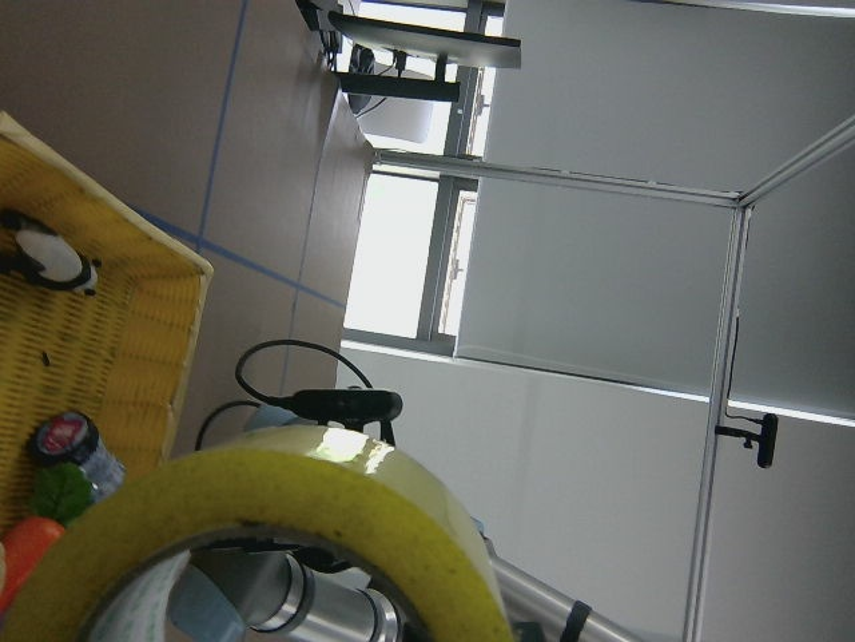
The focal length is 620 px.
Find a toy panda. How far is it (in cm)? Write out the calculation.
Pixel: (46, 260)
Edge pixels: (35, 284), (54, 231)
Apparent size = sqrt((54 - 35)**2 + (284 - 231)**2) = 56 px
Physical size ~ 4.3 cm
Distance from the camera = focal length * physical size / apparent size = 620 * 4.3 / 56 = 47.6 cm
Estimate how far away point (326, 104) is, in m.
1.134
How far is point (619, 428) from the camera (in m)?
1.989
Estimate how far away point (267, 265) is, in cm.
95.2
